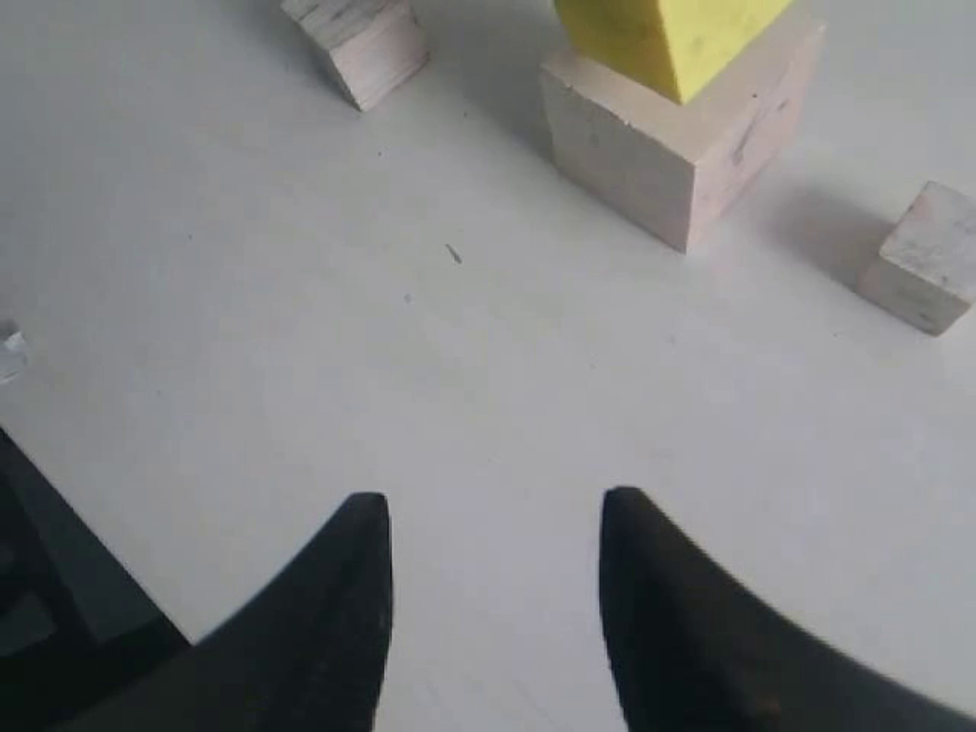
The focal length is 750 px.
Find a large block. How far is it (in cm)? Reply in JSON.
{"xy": [668, 163], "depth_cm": 29.6}
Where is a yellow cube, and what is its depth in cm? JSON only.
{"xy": [673, 46], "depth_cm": 24.2}
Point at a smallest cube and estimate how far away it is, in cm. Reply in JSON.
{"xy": [920, 278], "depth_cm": 29.1}
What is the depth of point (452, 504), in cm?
33.9
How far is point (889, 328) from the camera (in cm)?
32.4
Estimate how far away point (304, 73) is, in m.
0.442
